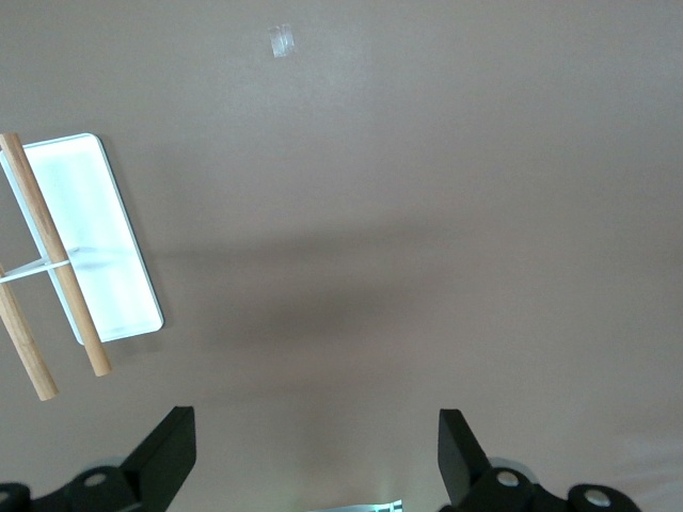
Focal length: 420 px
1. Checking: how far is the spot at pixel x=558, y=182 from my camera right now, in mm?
Roughly 511 millimetres from the viewpoint.
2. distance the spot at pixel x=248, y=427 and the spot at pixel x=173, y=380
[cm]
I get 12 centimetres.
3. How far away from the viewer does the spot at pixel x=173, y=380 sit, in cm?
I'd estimate 54 centimetres.
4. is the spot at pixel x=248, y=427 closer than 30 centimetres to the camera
no
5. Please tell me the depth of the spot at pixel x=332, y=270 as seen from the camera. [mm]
The spot at pixel x=332, y=270 sits about 519 millimetres away.
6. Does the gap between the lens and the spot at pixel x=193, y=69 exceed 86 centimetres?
no
